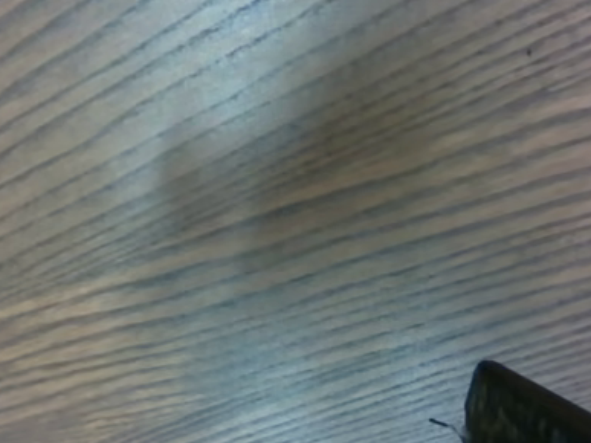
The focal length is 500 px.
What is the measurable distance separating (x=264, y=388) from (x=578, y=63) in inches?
6.29

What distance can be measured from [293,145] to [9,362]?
0.501 feet

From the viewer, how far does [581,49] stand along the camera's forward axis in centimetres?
16.5

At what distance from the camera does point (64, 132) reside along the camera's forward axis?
0.171 m

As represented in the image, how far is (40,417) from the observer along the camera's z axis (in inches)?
8.26

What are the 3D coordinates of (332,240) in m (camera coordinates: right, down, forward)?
(0.013, 0.007, 0.184)

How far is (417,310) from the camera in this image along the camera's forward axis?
0.193m

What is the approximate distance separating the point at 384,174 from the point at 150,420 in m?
0.141

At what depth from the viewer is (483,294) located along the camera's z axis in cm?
19.1

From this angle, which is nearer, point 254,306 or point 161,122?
point 161,122

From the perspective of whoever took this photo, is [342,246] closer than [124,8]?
No

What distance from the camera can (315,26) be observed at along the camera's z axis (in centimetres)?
16.2

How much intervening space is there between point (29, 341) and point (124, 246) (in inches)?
2.48

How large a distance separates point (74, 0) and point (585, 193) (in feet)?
0.608

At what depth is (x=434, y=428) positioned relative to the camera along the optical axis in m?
0.209

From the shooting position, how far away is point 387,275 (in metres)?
0.189

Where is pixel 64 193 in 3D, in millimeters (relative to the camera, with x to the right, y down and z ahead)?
(-88, -11, 179)

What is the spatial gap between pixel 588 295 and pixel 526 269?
0.024m

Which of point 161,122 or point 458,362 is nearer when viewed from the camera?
point 161,122

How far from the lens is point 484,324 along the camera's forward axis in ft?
0.638

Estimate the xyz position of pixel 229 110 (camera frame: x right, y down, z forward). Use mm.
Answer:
(-23, -38, 170)
